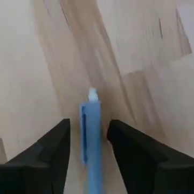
The spot at pixel (105, 139) is at a depth of 11.1 cm.
From where the picture was taken, the slim blue pen-like stick at (90, 137) is about 11.1 cm away.
Of the spot at pixel (130, 165) and the spot at pixel (71, 134), the lower depth value goes to the spot at pixel (130, 165).
The depth at the spot at pixel (25, 21) is 10.9 cm.
The estimated distance from the slim blue pen-like stick at (90, 137) to the spot at pixel (105, 139) is 1.0 cm.
The spot at pixel (105, 150) appears at a camera distance of 11.1 cm.
